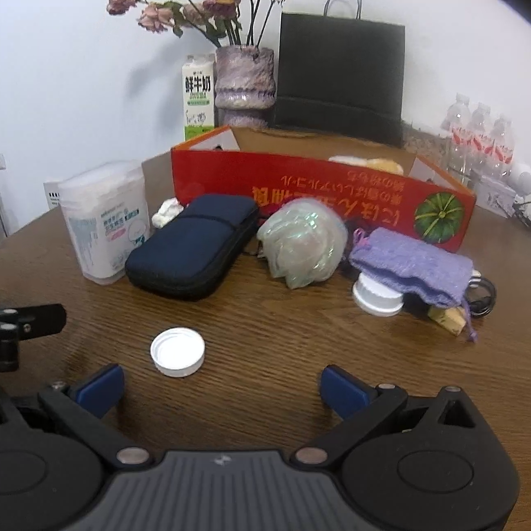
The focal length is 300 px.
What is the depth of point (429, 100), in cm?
45.9
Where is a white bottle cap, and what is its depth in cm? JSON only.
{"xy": [177, 351], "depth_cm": 16.6}
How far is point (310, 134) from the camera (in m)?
0.43
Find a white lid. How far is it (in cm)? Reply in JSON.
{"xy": [378, 295], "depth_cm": 19.1}
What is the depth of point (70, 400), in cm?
7.6
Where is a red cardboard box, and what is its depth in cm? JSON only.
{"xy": [325, 191], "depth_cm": 27.2}
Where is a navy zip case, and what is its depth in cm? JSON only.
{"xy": [192, 247], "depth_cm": 21.8}
